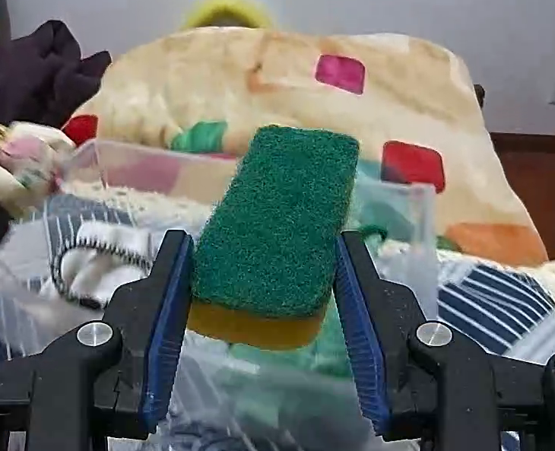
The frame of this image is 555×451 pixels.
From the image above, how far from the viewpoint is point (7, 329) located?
0.244 m

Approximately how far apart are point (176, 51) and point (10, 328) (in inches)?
27.20

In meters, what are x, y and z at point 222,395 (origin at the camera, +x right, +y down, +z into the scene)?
(-0.024, 0.079, 0.207)

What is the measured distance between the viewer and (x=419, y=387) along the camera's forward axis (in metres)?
0.076

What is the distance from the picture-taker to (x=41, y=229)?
1.162 ft

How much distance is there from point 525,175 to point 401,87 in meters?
1.070

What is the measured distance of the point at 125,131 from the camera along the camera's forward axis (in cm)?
69.2

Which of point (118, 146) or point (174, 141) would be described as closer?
point (118, 146)

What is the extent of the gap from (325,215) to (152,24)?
1.621 meters

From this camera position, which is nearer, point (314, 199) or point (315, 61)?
point (314, 199)

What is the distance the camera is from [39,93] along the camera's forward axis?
0.714 metres

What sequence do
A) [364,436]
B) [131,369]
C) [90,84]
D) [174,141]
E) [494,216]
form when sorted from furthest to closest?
[90,84], [174,141], [494,216], [364,436], [131,369]

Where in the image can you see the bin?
(413, 214)

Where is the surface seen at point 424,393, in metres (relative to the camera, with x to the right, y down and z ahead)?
(0.025, 0.030, 0.075)

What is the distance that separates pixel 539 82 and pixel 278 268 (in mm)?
1785

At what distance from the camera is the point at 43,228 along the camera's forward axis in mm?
356

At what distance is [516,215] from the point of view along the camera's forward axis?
19.88 inches

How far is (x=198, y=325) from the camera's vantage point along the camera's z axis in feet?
0.398
